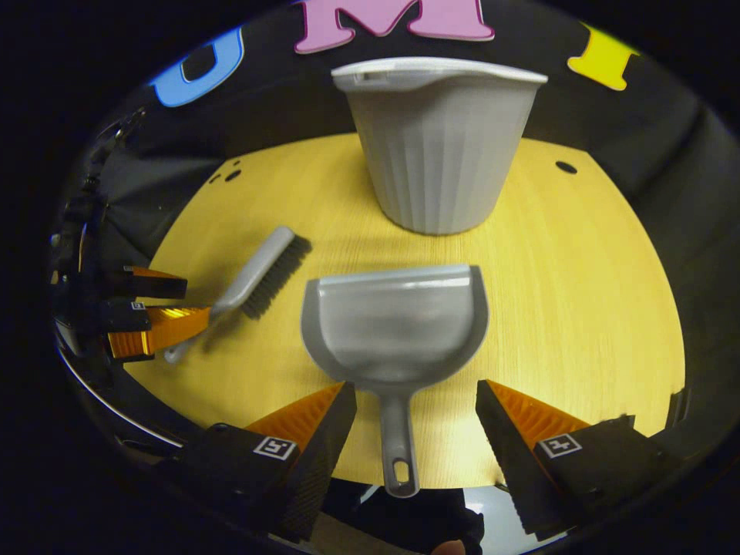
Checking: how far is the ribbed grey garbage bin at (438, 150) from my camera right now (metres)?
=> approximately 0.166 m
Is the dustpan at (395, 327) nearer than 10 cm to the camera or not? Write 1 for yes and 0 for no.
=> 0
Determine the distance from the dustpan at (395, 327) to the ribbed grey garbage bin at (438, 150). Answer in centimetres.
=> approximately 17.8 cm
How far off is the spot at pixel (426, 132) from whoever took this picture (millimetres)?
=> approximately 152 mm
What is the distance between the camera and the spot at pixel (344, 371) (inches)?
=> approximately 8.0 in
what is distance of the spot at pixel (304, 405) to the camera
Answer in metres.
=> approximately 0.109 m
